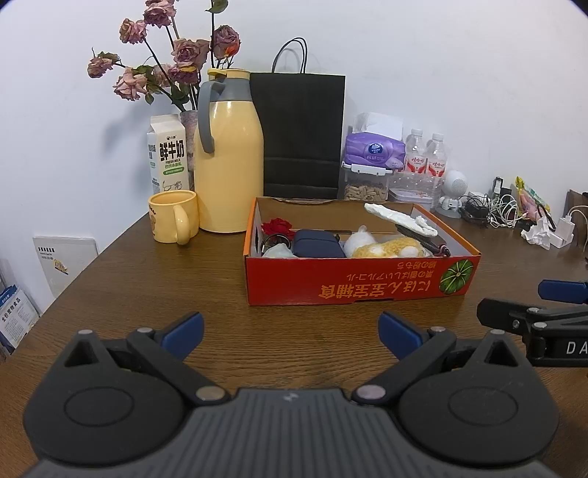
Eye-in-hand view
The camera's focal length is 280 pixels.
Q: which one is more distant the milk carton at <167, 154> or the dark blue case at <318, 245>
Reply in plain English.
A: In this photo, of the milk carton at <167, 154> and the dark blue case at <318, 245>, the more distant one is the milk carton.
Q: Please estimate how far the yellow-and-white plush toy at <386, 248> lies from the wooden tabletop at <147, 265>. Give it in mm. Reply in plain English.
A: The actual distance between the yellow-and-white plush toy at <386, 248> and the wooden tabletop at <147, 265> is close to 365 millimetres.
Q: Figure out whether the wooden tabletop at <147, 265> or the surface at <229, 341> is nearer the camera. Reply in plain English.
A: Of the surface at <229, 341> and the wooden tabletop at <147, 265>, the camera is closer to the surface at <229, 341>.
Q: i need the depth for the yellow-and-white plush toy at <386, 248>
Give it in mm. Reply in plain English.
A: The scene depth at the yellow-and-white plush toy at <386, 248> is 337 millimetres.
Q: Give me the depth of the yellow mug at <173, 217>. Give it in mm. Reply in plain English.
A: In camera coordinates, the yellow mug at <173, 217> has a depth of 449 millimetres.
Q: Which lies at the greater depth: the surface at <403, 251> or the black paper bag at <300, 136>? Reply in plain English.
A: Of the surface at <403, 251> and the black paper bag at <300, 136>, the camera is farther from the black paper bag at <300, 136>.
